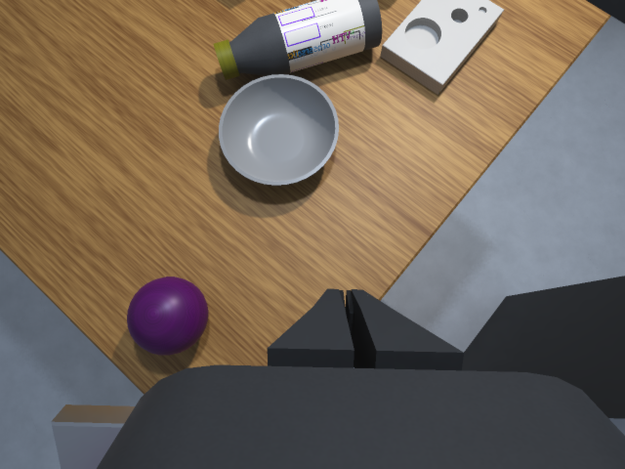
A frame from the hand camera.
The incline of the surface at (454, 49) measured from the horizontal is 0°.
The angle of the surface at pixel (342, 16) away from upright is 69°.
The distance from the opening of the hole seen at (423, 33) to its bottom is 0.9 centimetres.
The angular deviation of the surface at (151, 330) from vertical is 67°.
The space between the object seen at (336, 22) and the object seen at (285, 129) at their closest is 0.5 centimetres.
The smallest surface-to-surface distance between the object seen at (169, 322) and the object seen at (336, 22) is 17.4 centimetres.
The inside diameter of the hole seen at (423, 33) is 3.2 centimetres.
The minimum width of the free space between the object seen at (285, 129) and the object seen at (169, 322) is 9.2 centimetres.
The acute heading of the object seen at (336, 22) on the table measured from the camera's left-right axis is 18°.
